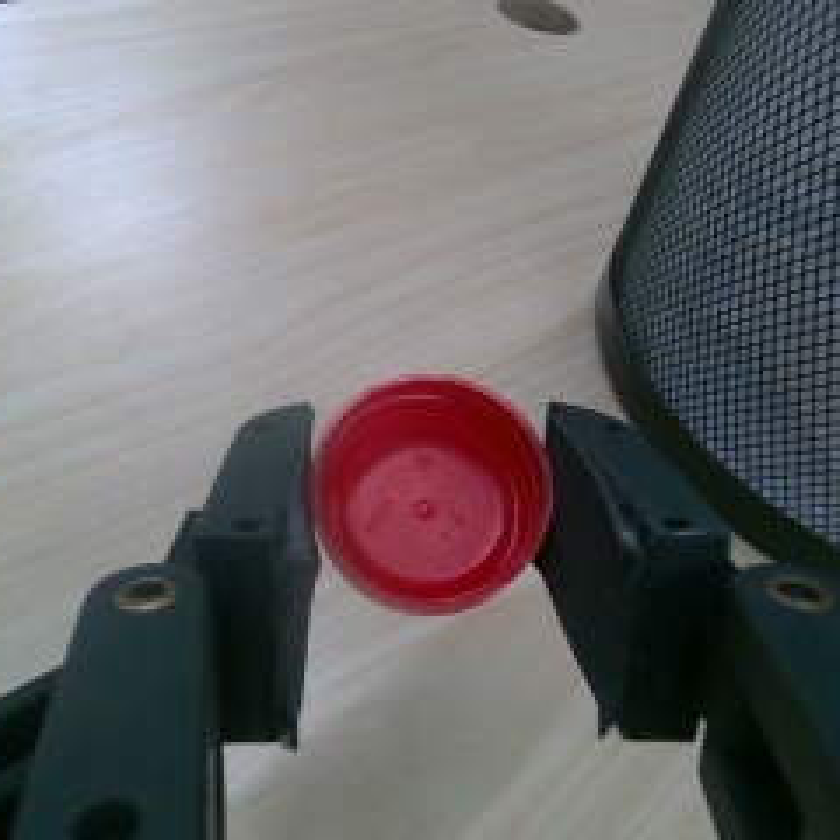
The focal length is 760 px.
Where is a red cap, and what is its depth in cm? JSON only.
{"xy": [428, 491], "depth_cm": 9.5}
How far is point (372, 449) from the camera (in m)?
0.096
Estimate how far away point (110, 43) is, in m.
0.331
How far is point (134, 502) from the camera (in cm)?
18.9
